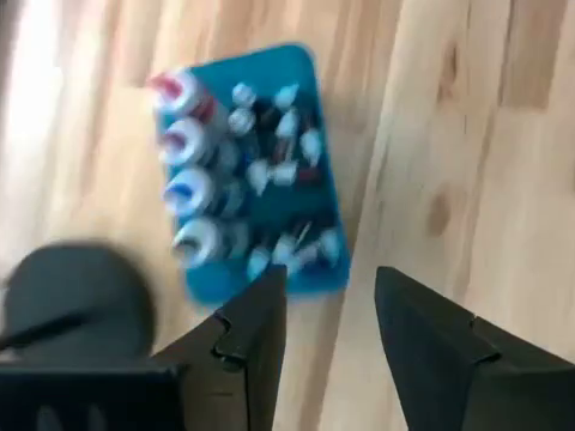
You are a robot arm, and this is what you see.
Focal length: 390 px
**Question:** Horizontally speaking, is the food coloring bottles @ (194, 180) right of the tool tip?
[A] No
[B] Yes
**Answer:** A

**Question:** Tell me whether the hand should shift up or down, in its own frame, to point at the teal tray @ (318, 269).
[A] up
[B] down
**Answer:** B

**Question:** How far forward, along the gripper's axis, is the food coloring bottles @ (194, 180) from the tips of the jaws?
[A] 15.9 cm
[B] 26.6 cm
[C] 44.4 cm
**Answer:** A

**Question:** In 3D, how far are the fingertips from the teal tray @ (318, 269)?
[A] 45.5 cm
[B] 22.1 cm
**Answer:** B

